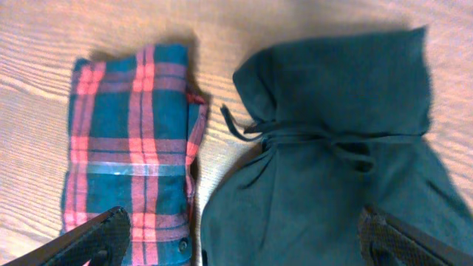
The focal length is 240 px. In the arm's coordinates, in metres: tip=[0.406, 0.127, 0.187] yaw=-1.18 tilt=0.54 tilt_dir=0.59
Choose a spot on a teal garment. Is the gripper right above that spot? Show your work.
Teal garment: at (334, 91)
Going straight down, the gripper lands at: (253, 176)
Offset right in the picture ≈ 0.081 m
Offset up in the picture ≈ 0.087 m
Picture right, in the arm's axes = (cos(yaw), sin(yaw)) = (cos(-1.18), sin(-1.18)) = (0.381, -0.925)
Picture up, in the arm's axes = (-sin(yaw), cos(yaw)) = (0.925, 0.381)
Move = offset right × picture right + offset up × picture up = 0.081 × (0.381, -0.925) + 0.087 × (0.925, 0.381) = (0.111, -0.042) m
New position = tip + move = (0.406, 0.127) + (0.111, -0.042) = (0.517, 0.085) m
Length of the move = √(0.111² + (-0.042)²) = 0.119 m
Lined up (within 0.02 m)? 0.119 ≥ 0.02, so no
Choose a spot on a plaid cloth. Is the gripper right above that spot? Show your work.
Plaid cloth: at (138, 111)
Going straight down, the gripper lands at: (253, 176)
Offset right in the picture ≈ -0.121 m
Offset up in the picture ≈ 0.065 m
Picture right, in the arm's axes = (cos(yaw), sin(yaw)) = (cos(-1.18), sin(-1.18)) = (0.381, -0.925)
Picture up, in the arm's axes = (-sin(yaw), cos(yaw)) = (0.925, 0.381)
Move = offset right × picture right + offset up × picture up = -0.121 × (0.381, -0.925) + 0.065 × (0.925, 0.381) = (0.014, 0.137) m
New position = tip + move = (0.406, 0.127) + (0.014, 0.137) = (0.420, 0.264) m
Length of the move = √(0.014² + 0.137²) = 0.138 m
Lined up (within 0.02 m)? 0.138 ≥ 0.02, so no
